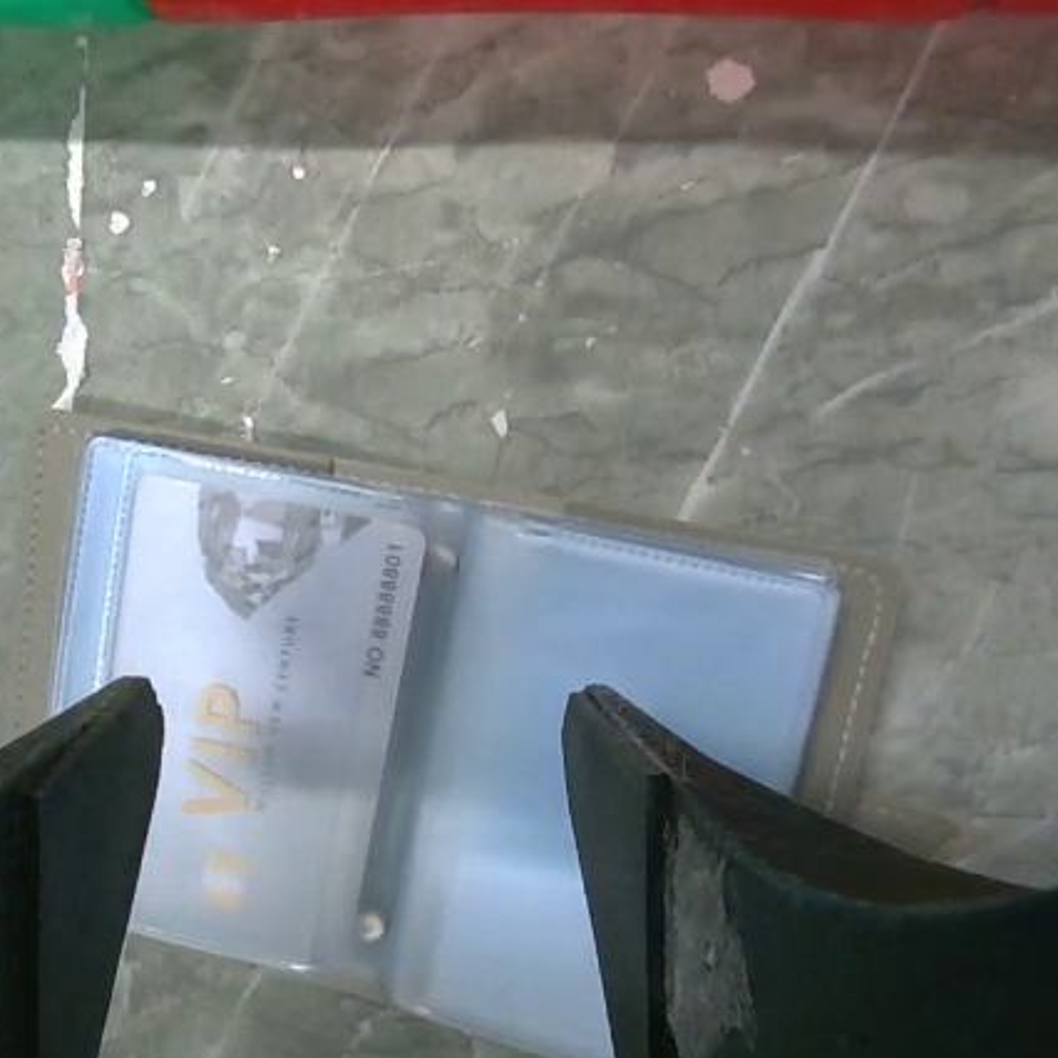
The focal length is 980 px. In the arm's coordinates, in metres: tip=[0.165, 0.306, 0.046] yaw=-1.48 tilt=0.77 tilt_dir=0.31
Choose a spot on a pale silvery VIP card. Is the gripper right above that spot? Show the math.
Pale silvery VIP card: at (266, 609)
Spot straight below the gripper: (415, 659)
Error right in the picture: about -0.028 m
Error up in the picture: about 0.008 m
Picture right, in the arm's axes = (cos(yaw), sin(yaw)) = (cos(-1.48), sin(-1.48)) = (0.091, -0.996)
Picture up, in the arm's axes = (-sin(yaw), cos(yaw)) = (0.996, 0.091)
Move = error right * picture right + error up * picture up = -0.028 * (0.091, -0.996) + 0.008 * (0.996, 0.091) = (0.005, 0.029) m
Goal = tip + move = (0.165, 0.306) + (0.005, 0.029) = (0.170, 0.335) m
Distance to move = sqrt(0.005^2 + 0.029^2) = 0.029 m
Lined up (within 0.02 m)? 0.029 >= 0.02, so no
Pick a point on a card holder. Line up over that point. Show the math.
Card holder: at (398, 863)
Spot straight below the gripper: (415, 659)
Error right in the picture: about -0.004 m
Error up in the picture: about -0.040 m
Picture right, in the arm's axes = (cos(yaw), sin(yaw)) = (cos(-1.48), sin(-1.48)) = (0.091, -0.996)
Picture up, in the arm's axes = (-sin(yaw), cos(yaw)) = (0.996, 0.091)
Move = error right * picture right + error up * picture up = -0.004 * (0.091, -0.996) + (-0.040) * (0.996, 0.091) = (-0.040, 0.000) m
Goal = tip + move = (0.165, 0.306) + (-0.040, 0.000) = (0.125, 0.306) m
Distance to move = sqrt((-0.040)^2 + 0.000^2) = 0.040 m
Lined up already (within 0.02 m)? 0.040 >= 0.02, so no
